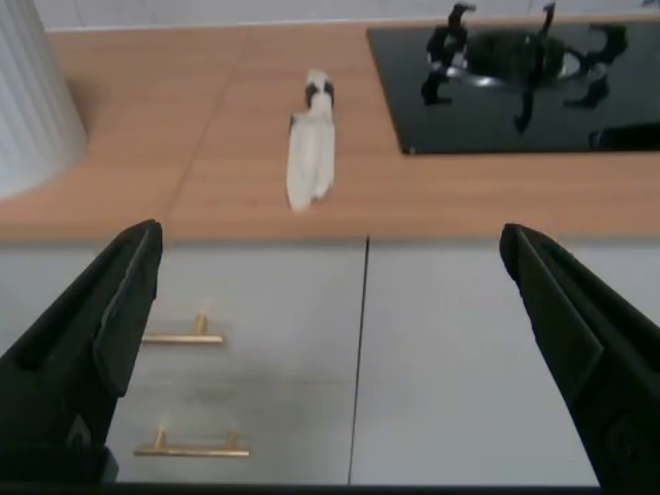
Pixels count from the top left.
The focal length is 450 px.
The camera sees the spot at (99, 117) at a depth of 48 cm.
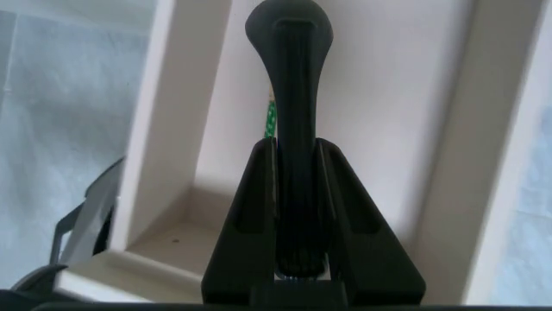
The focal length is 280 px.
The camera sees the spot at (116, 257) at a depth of 29 cm.
